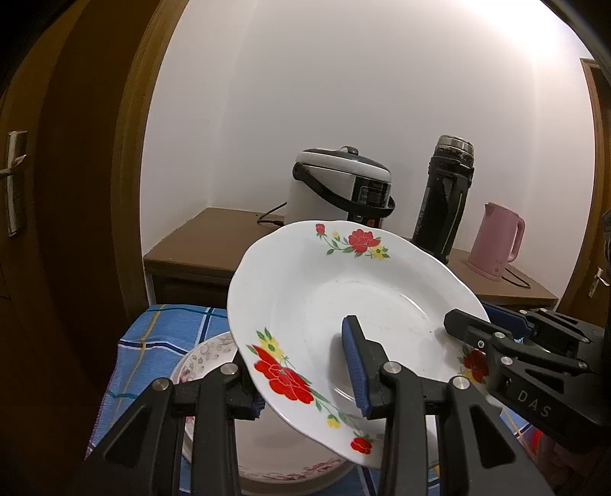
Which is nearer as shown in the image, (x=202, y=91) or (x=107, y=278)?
(x=107, y=278)

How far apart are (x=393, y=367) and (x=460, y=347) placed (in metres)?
0.086

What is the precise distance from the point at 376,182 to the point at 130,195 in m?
0.388

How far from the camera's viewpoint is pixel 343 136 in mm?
632

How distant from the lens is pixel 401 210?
750 mm

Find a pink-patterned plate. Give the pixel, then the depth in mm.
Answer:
[206, 355], 205 mm

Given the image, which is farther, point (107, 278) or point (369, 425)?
point (107, 278)

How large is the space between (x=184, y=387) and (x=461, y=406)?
90 mm

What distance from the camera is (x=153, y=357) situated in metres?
0.202

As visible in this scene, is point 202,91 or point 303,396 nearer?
point 303,396

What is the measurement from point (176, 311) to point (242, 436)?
7.67 inches

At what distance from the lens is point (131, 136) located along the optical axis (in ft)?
0.642

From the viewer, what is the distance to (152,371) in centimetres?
18.5

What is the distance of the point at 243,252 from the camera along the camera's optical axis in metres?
0.401

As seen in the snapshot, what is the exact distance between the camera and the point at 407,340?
0.130 metres

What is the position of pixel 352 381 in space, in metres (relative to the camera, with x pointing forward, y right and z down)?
(0.082, 0.017, 0.046)

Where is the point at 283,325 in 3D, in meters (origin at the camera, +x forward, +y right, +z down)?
(0.101, -0.010, 0.028)

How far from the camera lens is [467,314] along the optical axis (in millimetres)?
121
